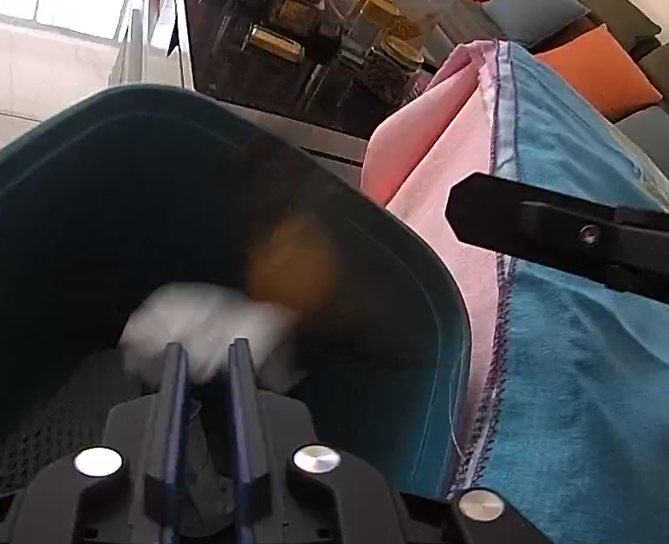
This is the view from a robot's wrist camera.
**how about the surface at [660, 166], is it farther than 2 feet from the camera**
Yes.

**For this photo, is the surface at [106, 518] or the surface at [643, 88] closer to the camera?**
The surface at [106, 518] is in front.

**What distance separates the surface at [491, 22] from the camera? No need to be exact.**
Estimated at 7 feet.

**Let me know whether the surface at [17, 38] is farther from the camera than 6.4 feet.**
No.

**Let me know the depth of the surface at [496, 24]. No need to be exact.**
Around 7 feet.

**Does the surface at [250, 136] sit beyond the 1.8 feet mark from the camera?**
No.

**Please give distance of the surface at [660, 166] from the surface at [643, 88]. No need to be exact.**
Estimated: 1 foot.

